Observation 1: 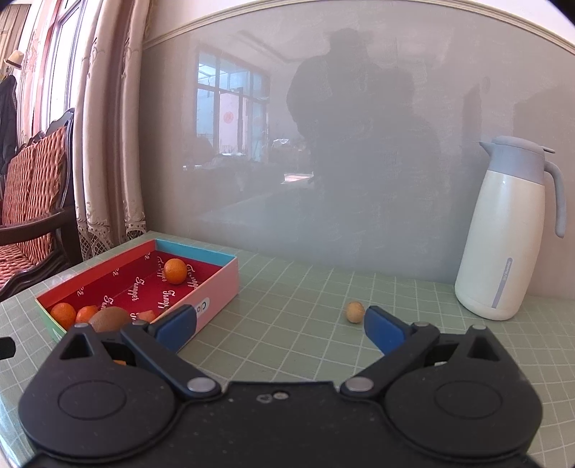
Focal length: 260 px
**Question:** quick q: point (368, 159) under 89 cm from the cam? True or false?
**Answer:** True.

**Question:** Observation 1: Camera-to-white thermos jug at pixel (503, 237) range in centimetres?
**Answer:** 27.0

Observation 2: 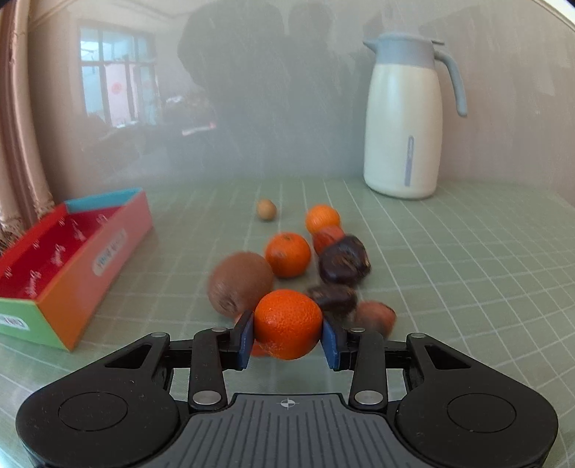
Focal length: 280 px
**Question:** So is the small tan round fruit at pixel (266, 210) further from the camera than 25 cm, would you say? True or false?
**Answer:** True.

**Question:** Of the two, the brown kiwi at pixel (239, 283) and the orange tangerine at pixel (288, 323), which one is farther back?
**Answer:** brown kiwi

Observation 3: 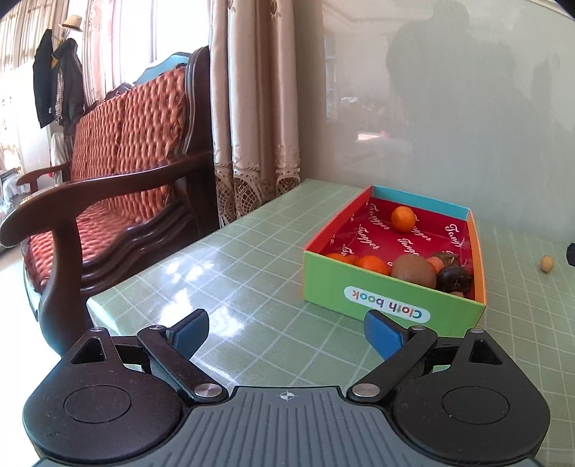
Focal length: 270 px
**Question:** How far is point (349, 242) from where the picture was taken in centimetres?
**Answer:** 35.7

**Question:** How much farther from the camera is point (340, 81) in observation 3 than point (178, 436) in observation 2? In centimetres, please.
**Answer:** 48.2

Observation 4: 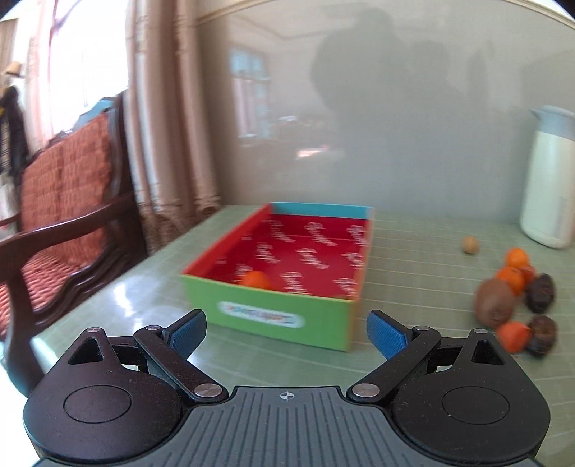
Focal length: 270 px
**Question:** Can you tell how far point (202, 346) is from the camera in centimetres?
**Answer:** 23.8

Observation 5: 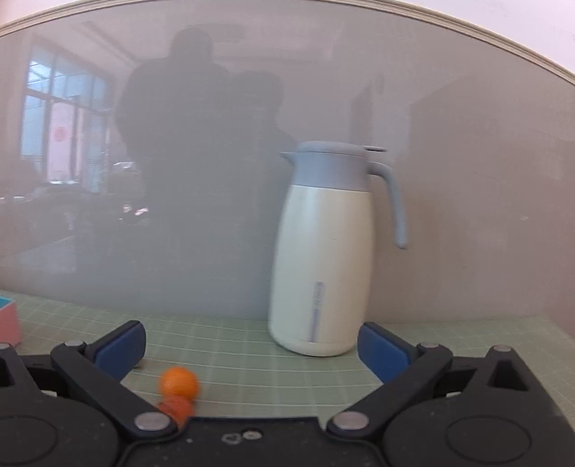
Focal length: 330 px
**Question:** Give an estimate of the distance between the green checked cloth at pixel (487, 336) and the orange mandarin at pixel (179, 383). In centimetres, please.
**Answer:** 47.3

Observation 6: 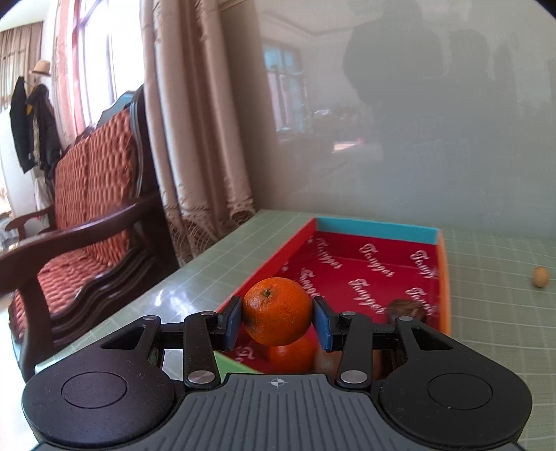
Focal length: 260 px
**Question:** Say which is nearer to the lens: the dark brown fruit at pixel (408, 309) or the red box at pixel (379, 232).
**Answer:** dark brown fruit

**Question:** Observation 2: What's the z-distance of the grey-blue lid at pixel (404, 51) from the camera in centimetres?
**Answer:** 31.0

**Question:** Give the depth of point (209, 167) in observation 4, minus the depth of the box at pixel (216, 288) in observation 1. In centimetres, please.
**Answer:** 31.3

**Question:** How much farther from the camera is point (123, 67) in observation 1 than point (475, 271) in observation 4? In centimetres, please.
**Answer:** 17.0

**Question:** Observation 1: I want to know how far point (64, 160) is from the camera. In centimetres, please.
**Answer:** 59.6

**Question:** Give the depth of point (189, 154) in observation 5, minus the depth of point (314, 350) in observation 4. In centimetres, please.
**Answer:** 26.1

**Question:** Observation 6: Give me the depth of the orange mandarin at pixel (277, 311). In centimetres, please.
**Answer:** 12.0

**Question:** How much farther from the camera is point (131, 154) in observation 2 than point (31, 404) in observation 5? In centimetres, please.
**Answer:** 45.4

